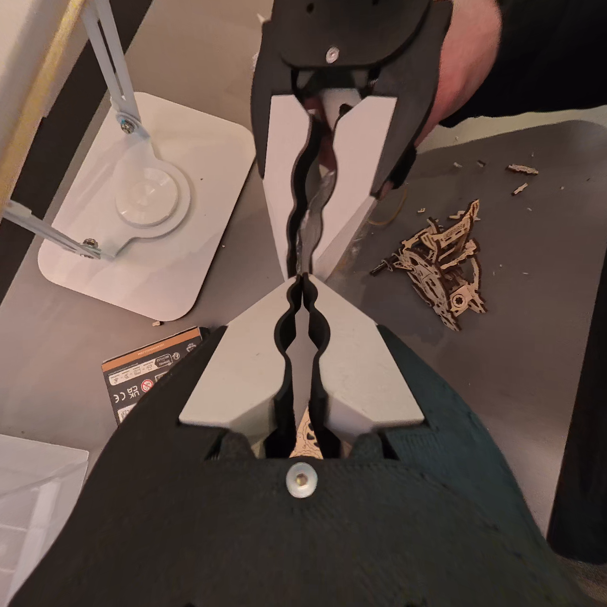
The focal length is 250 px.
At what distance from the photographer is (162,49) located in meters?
0.293

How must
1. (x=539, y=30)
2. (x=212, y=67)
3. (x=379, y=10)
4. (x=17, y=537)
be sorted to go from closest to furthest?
(x=379, y=10), (x=539, y=30), (x=17, y=537), (x=212, y=67)

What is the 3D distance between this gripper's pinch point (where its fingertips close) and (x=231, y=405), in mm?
96

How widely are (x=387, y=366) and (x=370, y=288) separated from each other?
0.634ft

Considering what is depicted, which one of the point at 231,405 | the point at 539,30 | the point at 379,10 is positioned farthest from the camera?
the point at 539,30

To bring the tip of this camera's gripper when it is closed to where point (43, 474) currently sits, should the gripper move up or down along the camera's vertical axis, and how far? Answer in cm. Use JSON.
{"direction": "down", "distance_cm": 14.3}

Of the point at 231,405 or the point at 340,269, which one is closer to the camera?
the point at 231,405

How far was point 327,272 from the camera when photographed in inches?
5.95

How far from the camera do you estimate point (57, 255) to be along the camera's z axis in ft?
0.850

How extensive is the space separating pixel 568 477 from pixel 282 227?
364 millimetres

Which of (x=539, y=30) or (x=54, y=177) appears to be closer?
(x=539, y=30)

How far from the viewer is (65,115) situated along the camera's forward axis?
0.923 feet

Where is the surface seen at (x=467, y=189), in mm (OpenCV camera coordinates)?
(178, -124, 277)

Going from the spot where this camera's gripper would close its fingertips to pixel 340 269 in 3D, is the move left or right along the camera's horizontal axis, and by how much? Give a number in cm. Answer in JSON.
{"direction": "right", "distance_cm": 3.9}

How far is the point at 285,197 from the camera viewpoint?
0.472 ft

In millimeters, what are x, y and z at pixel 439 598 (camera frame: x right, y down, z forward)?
(20, 42, 37)

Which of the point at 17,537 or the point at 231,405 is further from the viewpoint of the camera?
the point at 17,537

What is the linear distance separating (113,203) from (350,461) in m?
0.324

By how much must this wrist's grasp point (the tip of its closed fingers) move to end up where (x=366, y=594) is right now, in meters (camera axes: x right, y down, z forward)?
(0.009, 0.058, -0.115)

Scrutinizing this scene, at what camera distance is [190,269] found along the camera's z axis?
0.260 metres

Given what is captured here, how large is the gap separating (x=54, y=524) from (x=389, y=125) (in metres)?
0.352

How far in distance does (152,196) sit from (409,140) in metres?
0.253

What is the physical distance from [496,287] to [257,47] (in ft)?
1.241

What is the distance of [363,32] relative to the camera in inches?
4.28

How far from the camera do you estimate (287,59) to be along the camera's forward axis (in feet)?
0.406

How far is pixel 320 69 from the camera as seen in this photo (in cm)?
12.0

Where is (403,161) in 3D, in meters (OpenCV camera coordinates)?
(0.050, -0.071, 0.128)
